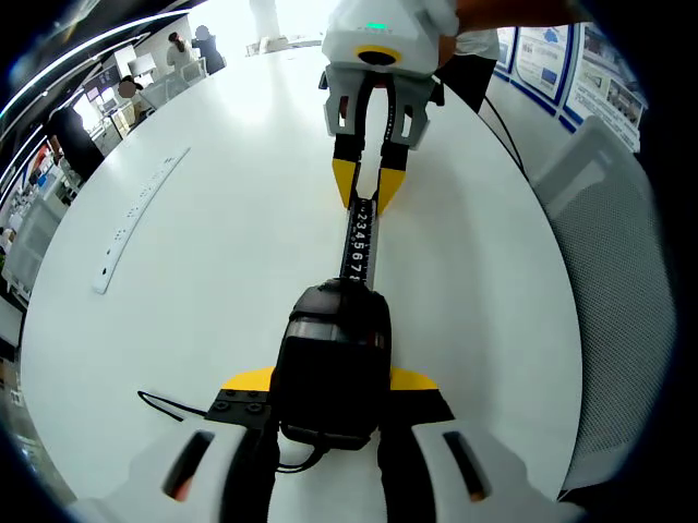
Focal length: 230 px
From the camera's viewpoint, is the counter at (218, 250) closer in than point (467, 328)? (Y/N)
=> N.
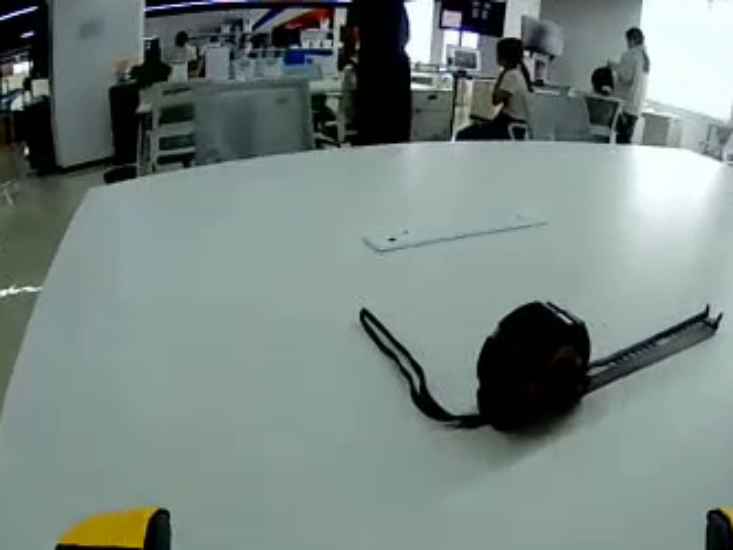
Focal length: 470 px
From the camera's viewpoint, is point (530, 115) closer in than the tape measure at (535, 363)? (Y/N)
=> N.
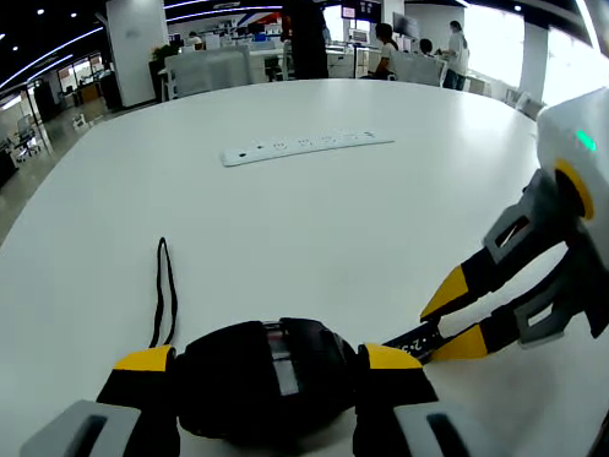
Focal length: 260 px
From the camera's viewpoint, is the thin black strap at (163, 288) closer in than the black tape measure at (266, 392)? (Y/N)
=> N.
